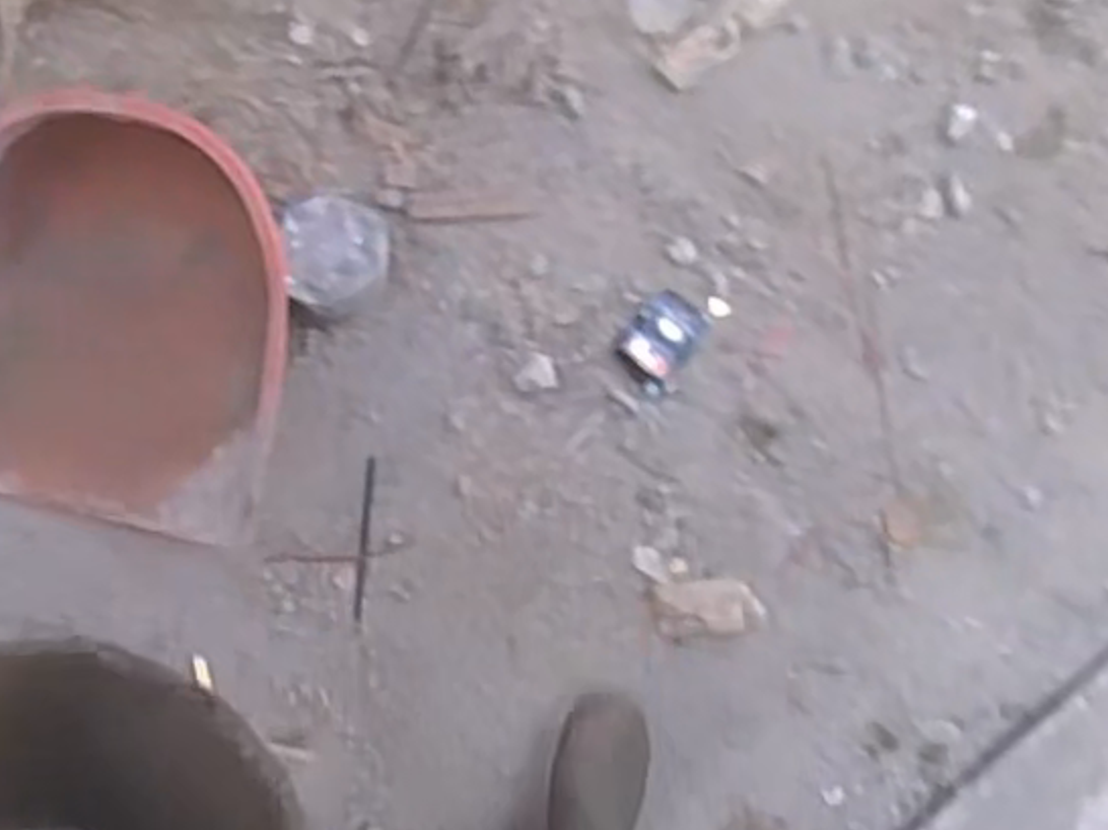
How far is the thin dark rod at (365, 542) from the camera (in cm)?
135.8
